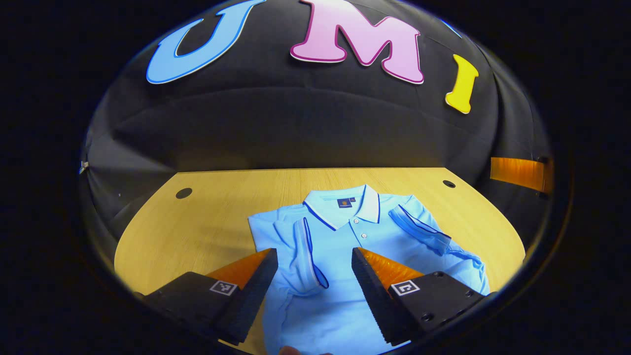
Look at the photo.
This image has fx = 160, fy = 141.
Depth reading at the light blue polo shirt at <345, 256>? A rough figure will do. 21 centimeters
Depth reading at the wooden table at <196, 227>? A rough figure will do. 23 centimeters
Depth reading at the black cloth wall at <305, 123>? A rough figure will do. 35 centimeters
